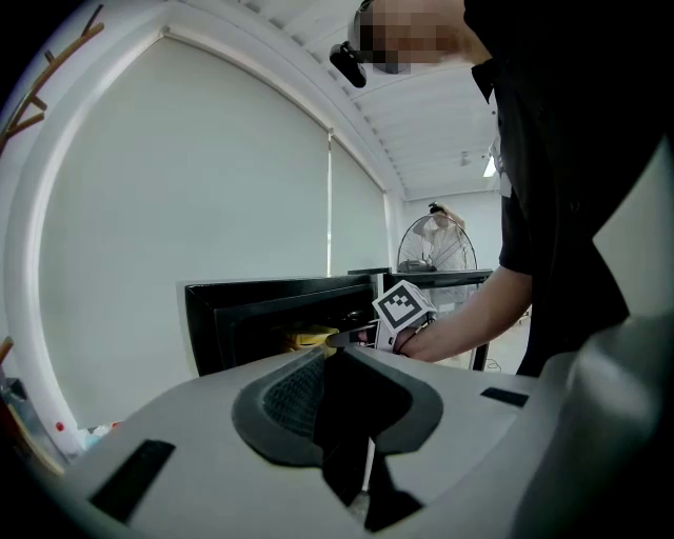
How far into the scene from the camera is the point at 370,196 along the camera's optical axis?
2067 millimetres

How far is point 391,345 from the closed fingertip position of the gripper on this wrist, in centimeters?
13.5

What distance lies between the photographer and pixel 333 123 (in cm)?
123.6

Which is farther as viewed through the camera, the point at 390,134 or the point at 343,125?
the point at 390,134

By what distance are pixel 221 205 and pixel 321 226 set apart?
77.2 centimetres

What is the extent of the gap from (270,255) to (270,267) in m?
0.075

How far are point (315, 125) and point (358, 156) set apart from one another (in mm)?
707

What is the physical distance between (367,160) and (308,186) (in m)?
1.212

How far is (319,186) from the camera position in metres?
1.243

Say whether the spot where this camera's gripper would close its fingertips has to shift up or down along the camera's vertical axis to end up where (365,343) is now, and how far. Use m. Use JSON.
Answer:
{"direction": "down", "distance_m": 0.068}

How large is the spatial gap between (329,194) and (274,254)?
79.8cm

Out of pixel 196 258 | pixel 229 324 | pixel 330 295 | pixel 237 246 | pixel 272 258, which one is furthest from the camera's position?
pixel 272 258

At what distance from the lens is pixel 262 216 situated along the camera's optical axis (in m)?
0.845

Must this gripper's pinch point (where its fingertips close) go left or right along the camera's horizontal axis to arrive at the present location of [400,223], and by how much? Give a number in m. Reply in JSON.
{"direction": "right", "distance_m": 1.181}

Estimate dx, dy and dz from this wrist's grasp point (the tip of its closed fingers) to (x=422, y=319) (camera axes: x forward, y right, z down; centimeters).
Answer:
(10.6, 12.6, 2.2)

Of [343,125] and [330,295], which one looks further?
[343,125]

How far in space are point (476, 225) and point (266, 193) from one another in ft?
12.343

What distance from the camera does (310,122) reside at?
1.114 m

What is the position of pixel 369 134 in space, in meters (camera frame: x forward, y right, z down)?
(1.549, 0.422, -1.640)

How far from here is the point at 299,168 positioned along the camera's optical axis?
3.466 ft

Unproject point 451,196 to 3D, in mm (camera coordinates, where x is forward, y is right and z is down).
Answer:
(2828, 2558, -1610)

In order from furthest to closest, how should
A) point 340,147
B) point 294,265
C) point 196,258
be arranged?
point 340,147, point 294,265, point 196,258

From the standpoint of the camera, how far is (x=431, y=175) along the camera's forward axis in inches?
91.65

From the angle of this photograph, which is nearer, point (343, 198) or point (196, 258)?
point (196, 258)

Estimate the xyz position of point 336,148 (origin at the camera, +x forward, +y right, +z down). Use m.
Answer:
(1.432, 0.024, -1.272)

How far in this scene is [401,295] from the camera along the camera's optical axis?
0.233m

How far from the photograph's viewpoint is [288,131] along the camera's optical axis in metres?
0.936
